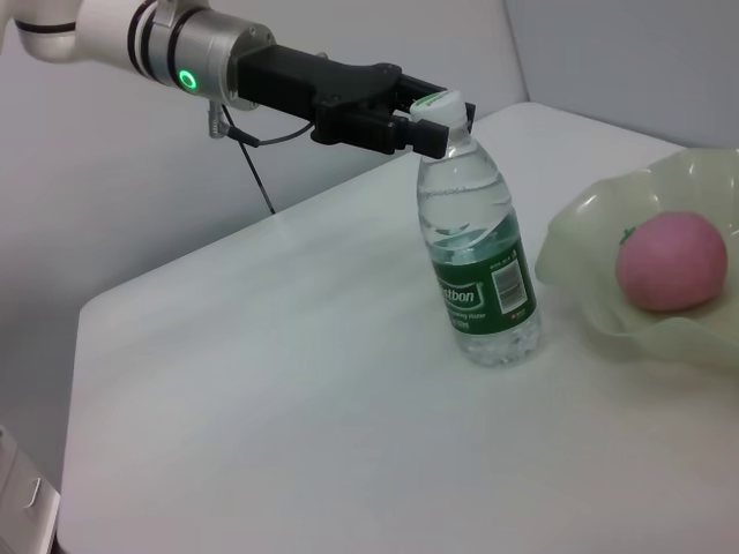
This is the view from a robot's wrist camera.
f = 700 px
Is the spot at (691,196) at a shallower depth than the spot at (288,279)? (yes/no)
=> Yes.
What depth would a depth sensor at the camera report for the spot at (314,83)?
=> 16.4 in.
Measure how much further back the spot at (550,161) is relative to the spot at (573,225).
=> 8.6 in.
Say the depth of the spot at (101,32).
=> 18.0 in.
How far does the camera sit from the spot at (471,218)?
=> 16.2 in.
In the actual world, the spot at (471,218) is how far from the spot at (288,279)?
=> 12.2 in.
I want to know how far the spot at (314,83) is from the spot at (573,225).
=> 8.2 in.
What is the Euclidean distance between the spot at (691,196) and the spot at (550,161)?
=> 8.8 in.
